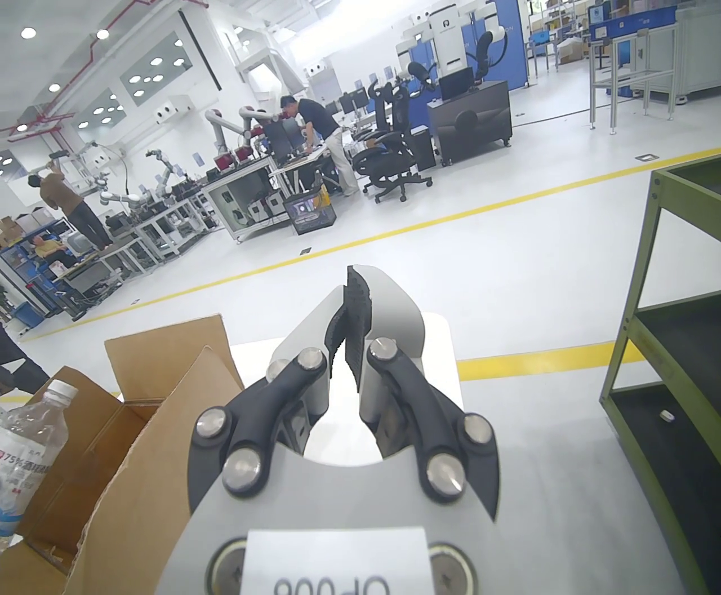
Measured from the camera, the closer of point [477, 433] and point [88, 267] is point [477, 433].
From the viewpoint of this photo, point [530, 318] is 1.2 meters away.
The depth of point [529, 141] is 3.0 meters.
The z-distance from the camera to point [292, 327] is 1.8 meters.
From the viewpoint of this photo, point [308, 298] is 2.0 meters away.
The estimated distance from point [308, 298] to point [292, 327] is 0.3 meters.
The estimated depth of point [596, 218] from the camera is 1.6 meters.
